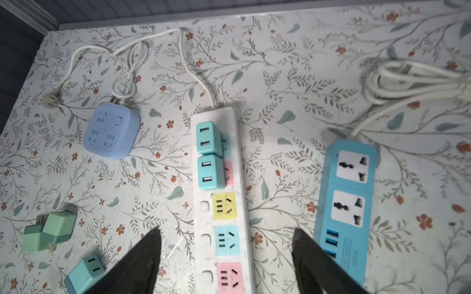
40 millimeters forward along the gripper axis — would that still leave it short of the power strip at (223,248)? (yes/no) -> Yes
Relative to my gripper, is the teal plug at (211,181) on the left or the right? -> Left
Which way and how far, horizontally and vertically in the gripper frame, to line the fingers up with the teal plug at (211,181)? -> 17 millimeters left / 43 millimeters down
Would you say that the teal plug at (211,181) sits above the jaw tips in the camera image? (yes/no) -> Yes
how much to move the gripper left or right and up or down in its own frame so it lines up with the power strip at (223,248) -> 3 millimeters left / 135 millimeters down
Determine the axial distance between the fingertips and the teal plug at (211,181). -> 101 millimeters
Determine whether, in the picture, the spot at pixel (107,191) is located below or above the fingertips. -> Above
